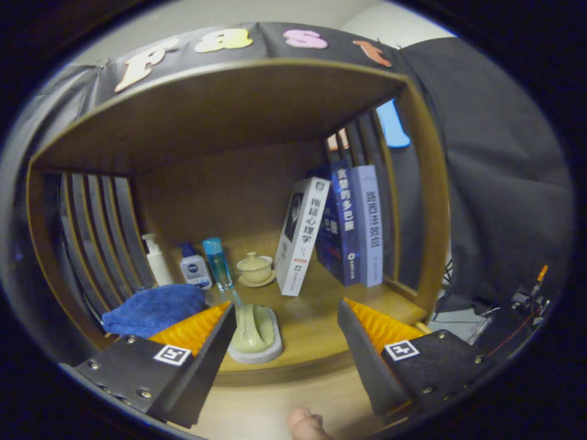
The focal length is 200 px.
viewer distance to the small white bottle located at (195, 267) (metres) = 0.417
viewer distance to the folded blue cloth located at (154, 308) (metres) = 0.243
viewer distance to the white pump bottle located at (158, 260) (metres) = 0.392
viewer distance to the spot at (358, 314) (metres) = 0.114
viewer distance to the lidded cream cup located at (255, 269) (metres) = 0.400
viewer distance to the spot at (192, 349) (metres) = 0.069
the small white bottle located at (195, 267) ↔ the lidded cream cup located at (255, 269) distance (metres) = 0.153
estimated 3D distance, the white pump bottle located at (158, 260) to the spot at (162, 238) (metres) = 0.094
